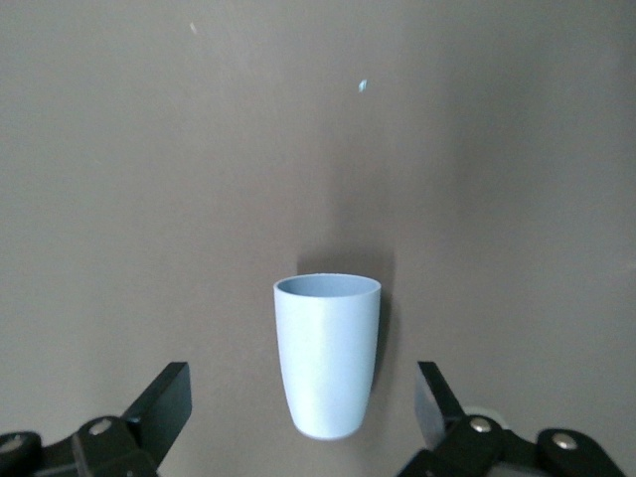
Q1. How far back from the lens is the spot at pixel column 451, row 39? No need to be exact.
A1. 12 inches

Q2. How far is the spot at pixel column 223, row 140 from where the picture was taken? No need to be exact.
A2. 13 inches

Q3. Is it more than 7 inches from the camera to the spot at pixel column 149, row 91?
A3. yes

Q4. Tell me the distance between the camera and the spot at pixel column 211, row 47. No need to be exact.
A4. 13 inches

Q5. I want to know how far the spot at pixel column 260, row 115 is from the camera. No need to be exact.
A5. 13 inches

